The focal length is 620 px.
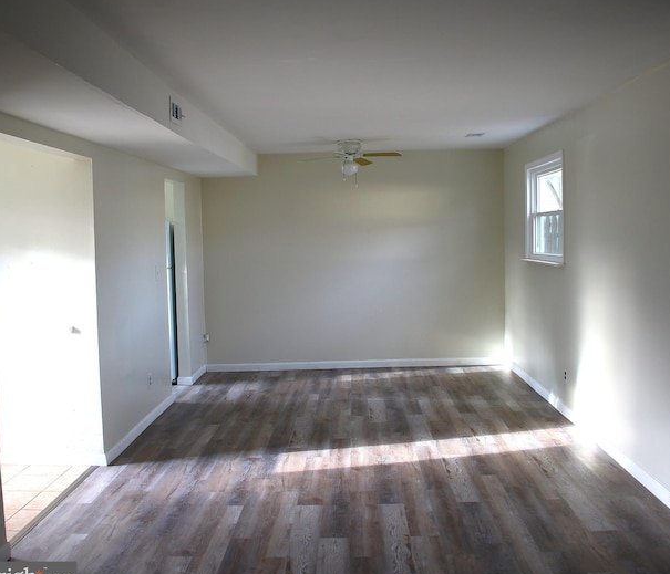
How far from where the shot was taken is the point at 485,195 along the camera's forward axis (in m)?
6.85

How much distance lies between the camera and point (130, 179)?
15.2ft

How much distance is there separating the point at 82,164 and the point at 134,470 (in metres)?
2.02

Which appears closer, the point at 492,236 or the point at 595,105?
the point at 595,105

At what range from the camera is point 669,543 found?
9.83 ft

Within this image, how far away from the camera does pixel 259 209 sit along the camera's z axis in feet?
22.6

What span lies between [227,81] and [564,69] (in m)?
1.84

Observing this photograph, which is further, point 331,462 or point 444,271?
point 444,271

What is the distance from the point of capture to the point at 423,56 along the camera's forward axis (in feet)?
10.1

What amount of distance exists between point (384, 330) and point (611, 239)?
3.23 meters

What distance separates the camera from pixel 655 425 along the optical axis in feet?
11.7

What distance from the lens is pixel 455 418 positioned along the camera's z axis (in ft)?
16.8

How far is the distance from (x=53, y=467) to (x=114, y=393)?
604 mm

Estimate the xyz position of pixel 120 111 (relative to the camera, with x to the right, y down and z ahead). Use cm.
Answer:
(-105, -86, 304)

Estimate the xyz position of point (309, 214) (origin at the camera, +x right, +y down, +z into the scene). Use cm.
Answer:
(-28, -81, 690)

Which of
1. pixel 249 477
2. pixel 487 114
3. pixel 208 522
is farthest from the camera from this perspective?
pixel 487 114

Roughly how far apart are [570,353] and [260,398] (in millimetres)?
2773

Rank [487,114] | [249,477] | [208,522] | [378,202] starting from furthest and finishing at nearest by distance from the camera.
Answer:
1. [378,202]
2. [487,114]
3. [249,477]
4. [208,522]

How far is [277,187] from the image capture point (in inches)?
270

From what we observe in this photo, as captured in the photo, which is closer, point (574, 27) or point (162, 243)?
point (574, 27)

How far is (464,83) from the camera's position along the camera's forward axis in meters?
3.66

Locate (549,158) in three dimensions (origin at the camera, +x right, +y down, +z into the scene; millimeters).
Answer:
(1806, -1080, 5264)

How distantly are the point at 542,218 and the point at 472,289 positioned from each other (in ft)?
4.55
